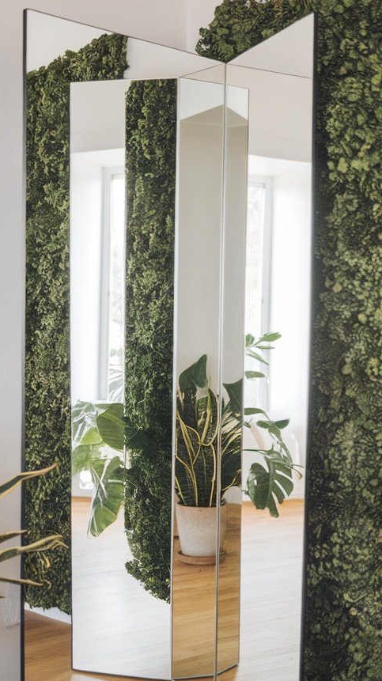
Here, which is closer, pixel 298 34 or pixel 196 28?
pixel 298 34

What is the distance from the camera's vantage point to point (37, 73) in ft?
8.33

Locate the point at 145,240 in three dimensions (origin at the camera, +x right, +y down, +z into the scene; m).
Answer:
(-0.15, -0.33, 2.79)

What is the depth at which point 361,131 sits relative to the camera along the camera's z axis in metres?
2.66

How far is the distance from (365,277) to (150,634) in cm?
140

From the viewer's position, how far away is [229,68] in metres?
2.80

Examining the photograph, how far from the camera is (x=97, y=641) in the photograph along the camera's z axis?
8.96ft

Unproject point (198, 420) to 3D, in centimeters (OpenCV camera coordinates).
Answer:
(2, 27, 284)

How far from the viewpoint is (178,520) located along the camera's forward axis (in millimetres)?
2854

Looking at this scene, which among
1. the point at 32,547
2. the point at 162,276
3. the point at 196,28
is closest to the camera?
the point at 32,547

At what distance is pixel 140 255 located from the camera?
2.78 metres

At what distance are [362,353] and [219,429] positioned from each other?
540 millimetres

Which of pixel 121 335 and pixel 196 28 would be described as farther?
pixel 196 28

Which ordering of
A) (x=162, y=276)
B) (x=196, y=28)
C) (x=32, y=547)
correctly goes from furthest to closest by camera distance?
1. (x=196, y=28)
2. (x=162, y=276)
3. (x=32, y=547)

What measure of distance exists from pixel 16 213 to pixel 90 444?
86 centimetres

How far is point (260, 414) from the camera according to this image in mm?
2737

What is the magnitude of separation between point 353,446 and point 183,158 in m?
1.10

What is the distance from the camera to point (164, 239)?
2815 mm

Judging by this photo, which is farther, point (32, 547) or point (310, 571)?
point (310, 571)

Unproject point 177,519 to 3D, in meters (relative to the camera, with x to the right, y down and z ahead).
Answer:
(-0.05, 0.61, 2.85)

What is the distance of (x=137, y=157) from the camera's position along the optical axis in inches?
109

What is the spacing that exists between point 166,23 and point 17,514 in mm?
2019

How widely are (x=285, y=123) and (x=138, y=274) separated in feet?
2.18
